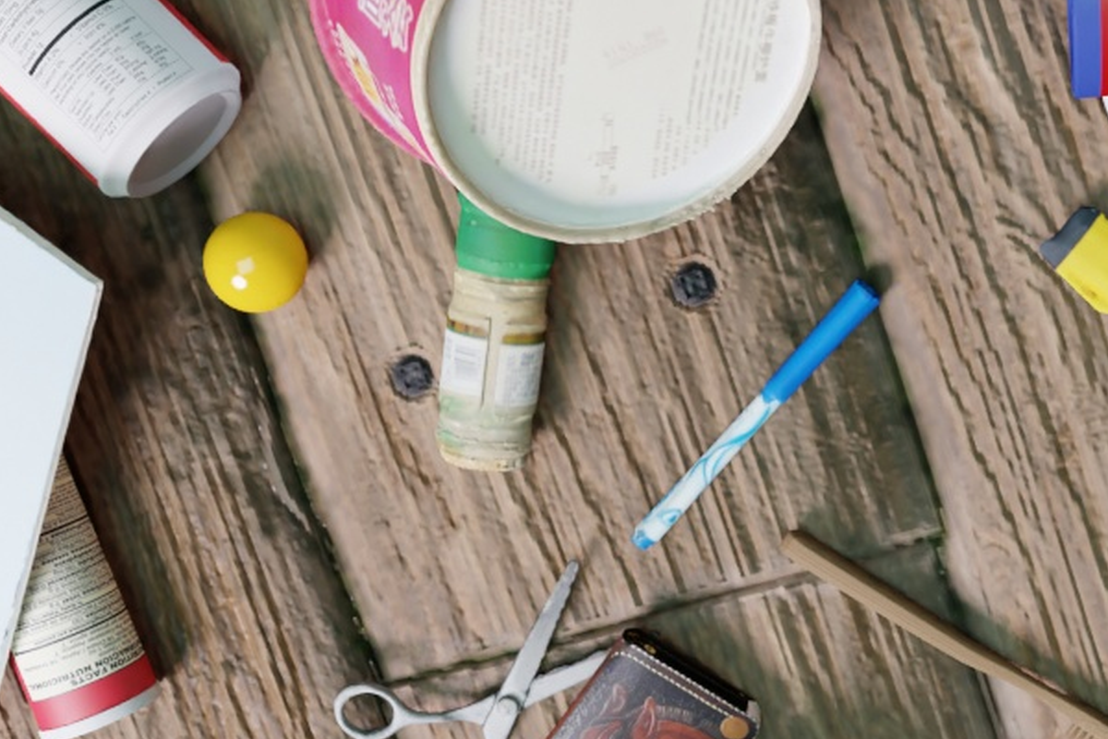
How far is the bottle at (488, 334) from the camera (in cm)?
66.7
